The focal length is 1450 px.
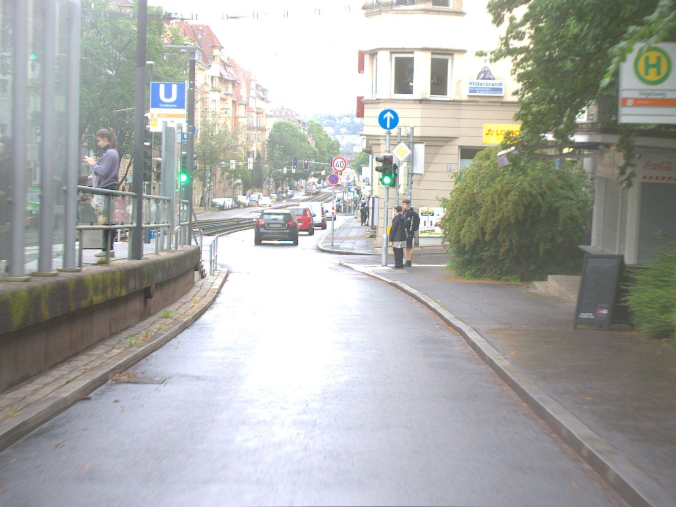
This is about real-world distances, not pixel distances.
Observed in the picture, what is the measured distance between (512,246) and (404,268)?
242 inches

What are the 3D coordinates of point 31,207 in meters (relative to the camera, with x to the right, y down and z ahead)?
(-2.67, -0.40, 12.64)

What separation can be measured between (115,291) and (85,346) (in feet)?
3.97

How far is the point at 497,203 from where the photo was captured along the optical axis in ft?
104

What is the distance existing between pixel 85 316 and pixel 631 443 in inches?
278

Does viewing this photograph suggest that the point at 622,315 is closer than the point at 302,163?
Yes

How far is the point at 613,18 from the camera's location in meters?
17.4

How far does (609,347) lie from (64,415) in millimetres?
7325

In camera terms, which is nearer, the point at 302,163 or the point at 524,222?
the point at 524,222

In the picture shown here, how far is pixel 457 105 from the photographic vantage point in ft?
168

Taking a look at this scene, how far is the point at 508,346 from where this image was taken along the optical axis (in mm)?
16651

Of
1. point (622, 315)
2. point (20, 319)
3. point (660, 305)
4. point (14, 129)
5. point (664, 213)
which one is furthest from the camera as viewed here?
point (664, 213)

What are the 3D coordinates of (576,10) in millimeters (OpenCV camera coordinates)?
(3003, -3031, 18151)

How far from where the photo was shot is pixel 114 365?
13.9m

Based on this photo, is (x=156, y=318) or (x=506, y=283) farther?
(x=506, y=283)

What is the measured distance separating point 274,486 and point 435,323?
524 inches

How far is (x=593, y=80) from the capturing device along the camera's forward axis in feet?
62.6

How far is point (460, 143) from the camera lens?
51.5m

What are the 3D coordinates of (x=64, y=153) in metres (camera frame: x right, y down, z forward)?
(-2.61, -0.95, 13.83)

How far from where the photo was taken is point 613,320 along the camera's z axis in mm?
19432

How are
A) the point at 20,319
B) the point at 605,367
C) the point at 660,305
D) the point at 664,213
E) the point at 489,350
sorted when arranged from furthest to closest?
the point at 664,213, the point at 660,305, the point at 489,350, the point at 605,367, the point at 20,319

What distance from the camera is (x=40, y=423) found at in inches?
404

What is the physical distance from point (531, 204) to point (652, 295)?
13.8 metres
